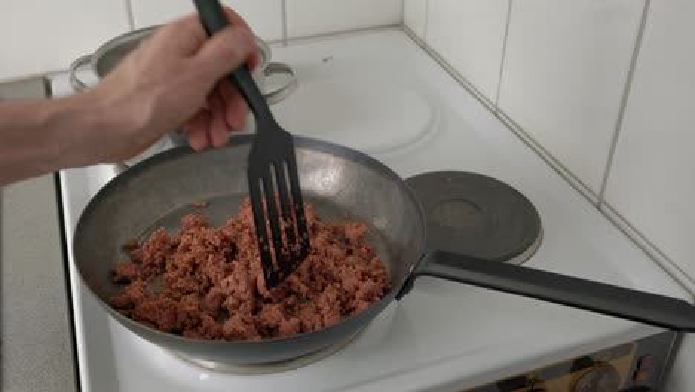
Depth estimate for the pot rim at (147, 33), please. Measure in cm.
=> 125.2cm
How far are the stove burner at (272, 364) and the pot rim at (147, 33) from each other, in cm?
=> 48.8cm
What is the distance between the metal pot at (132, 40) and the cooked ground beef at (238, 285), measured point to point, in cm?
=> 40.9cm
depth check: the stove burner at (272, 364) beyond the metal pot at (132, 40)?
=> Nope
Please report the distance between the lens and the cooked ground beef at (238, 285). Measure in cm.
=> 94.8cm
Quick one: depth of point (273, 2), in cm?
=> 140.1cm
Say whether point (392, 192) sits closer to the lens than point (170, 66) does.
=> Nope
